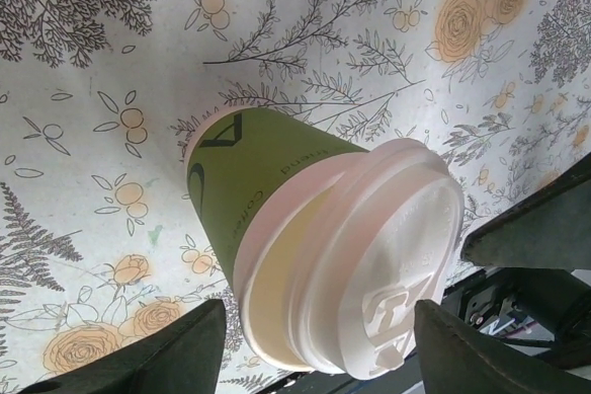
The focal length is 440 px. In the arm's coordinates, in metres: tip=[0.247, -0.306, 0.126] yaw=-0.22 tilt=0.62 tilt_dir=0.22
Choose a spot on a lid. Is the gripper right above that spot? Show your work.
Lid: at (374, 258)
Spot straight below the gripper: (321, 302)
Error right in the picture ≈ 0.011 m
Error up in the picture ≈ 0.022 m
Picture right, in the arm's axes = (cos(yaw), sin(yaw)) = (cos(-0.22), sin(-0.22)) = (0.976, -0.218)
Picture up, in the arm's axes = (-sin(yaw), cos(yaw)) = (0.218, 0.976)
Move = error right · picture right + error up · picture up = 0.011 · (0.976, -0.218) + 0.022 · (0.218, 0.976) = (0.016, 0.019) m
Goal = tip + move = (0.247, -0.306) + (0.016, 0.019) = (0.263, -0.287) m
Length of the move = √(0.016² + 0.019²) = 0.025 m
Lined up (within 0.02 m)? 0.025 ≥ 0.02, so no
